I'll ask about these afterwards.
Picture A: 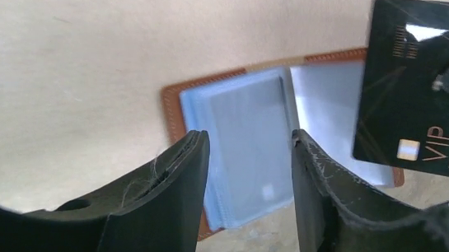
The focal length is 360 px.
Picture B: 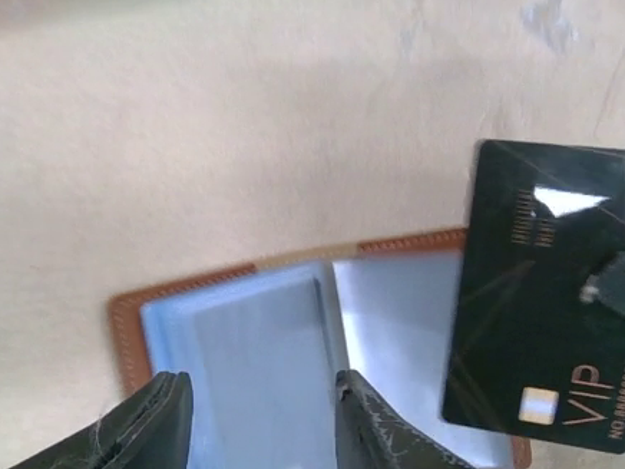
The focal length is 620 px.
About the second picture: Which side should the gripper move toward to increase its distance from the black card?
left
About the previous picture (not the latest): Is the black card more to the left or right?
right
